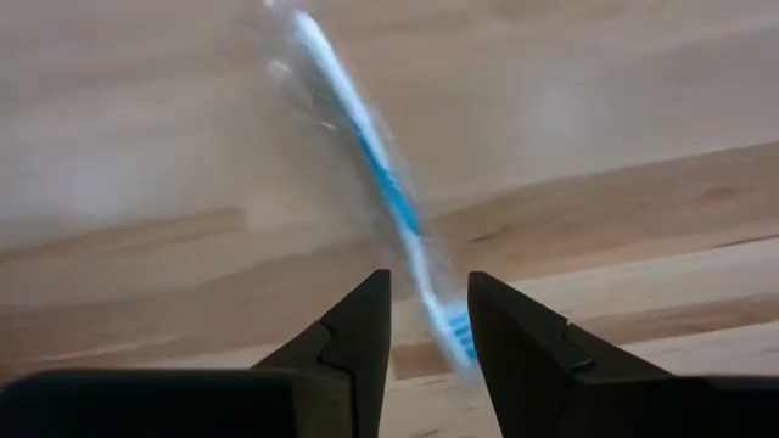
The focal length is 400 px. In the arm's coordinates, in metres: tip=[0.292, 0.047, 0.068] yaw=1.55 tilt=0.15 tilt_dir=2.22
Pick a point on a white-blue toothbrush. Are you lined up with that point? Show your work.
White-blue toothbrush: pixel (450, 321)
Spot straight below the gripper: (400, 231)
Gap right in the picture ≈ 0.024 m
Gap up in the picture ≈ -0.045 m
Picture right, in the arm's axes = (cos(yaw), sin(yaw)) = (cos(1.55), sin(1.55)) = (0.021, 1.000)
Picture up, in the arm's axes = (-sin(yaw), cos(yaw)) = (-1.000, 0.021)
Move = gap right * picture right + gap up * picture up = 0.024 * (0.021, 1.000) + (-0.045) * (-1.000, 0.021) = (0.046, 0.023) m
New position = tip + move = (0.292, 0.047) + (0.046, 0.023) = (0.338, 0.070) m
Length of the move = sqrt(0.046^2 + 0.023^2) = 0.051 m
Lined up (within 0.02 m)? 0.051 >= 0.02, so no
